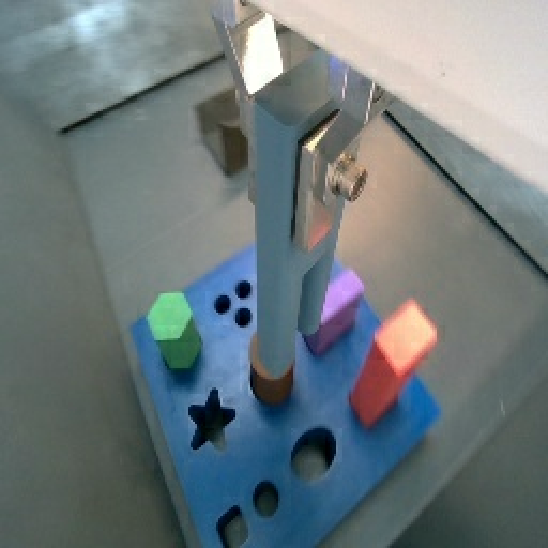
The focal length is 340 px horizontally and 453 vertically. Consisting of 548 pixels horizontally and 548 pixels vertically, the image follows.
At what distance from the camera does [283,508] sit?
0.924ft

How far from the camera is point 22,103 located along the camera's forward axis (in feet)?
1.744

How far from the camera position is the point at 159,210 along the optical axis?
492 mm

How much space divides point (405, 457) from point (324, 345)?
0.404 feet

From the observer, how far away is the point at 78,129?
0.574 meters

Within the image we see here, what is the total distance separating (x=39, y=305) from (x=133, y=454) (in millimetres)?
154

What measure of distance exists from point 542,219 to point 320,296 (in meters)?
0.394

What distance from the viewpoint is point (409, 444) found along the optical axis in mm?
302

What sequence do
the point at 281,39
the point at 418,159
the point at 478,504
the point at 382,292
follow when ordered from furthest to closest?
the point at 281,39 → the point at 418,159 → the point at 382,292 → the point at 478,504

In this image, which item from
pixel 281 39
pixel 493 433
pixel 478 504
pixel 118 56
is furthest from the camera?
pixel 281 39

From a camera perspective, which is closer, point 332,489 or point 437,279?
point 332,489

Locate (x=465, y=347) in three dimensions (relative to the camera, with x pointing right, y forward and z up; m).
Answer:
(0.234, 0.393, -0.063)

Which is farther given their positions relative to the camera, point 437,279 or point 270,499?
point 437,279

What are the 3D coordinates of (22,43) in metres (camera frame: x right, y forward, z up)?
(-0.394, 0.534, 0.280)

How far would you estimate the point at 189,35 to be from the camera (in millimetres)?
624

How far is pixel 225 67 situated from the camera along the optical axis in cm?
64.4

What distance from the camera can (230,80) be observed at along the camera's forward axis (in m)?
0.626

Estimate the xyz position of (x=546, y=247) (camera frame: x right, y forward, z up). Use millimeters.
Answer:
(362, 430, 28)

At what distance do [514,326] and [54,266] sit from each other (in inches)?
21.79

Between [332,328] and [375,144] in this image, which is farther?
[375,144]

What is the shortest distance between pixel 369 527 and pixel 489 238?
1.101 feet

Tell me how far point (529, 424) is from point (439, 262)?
17.7 centimetres

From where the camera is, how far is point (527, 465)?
0.272 metres
